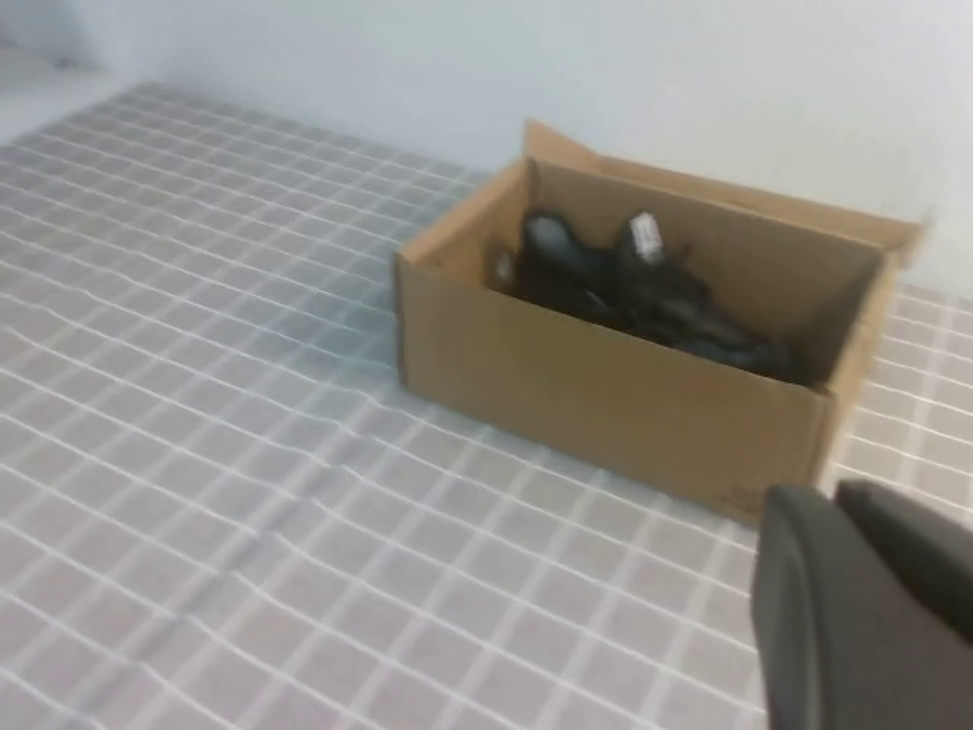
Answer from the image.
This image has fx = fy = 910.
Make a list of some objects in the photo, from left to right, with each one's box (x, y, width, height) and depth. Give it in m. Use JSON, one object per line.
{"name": "brown cardboard box", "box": [397, 123, 523, 399], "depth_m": 0.727}
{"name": "black plastic object", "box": [512, 211, 291, 171], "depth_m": 0.724}

